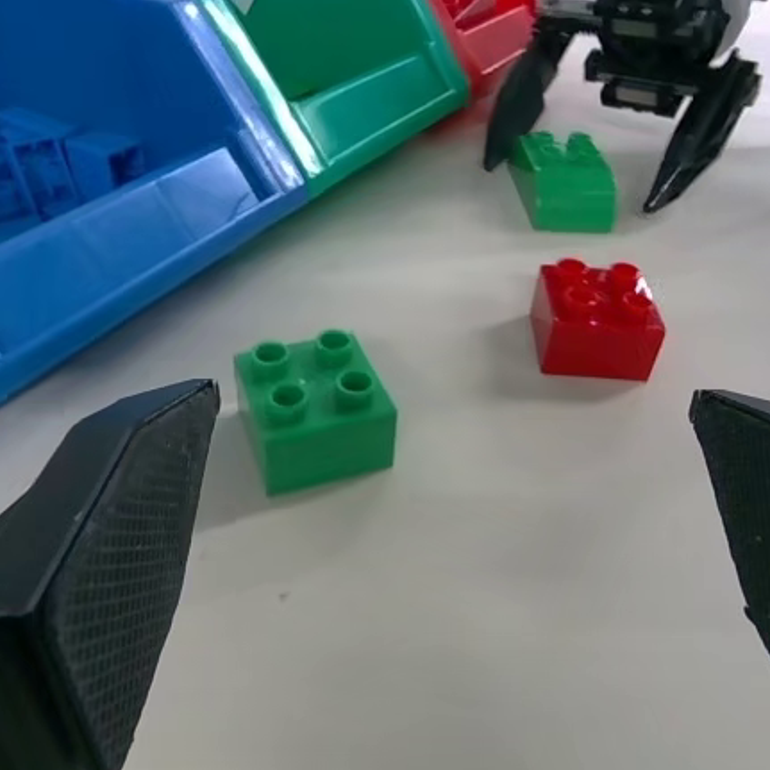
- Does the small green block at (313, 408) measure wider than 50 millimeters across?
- No
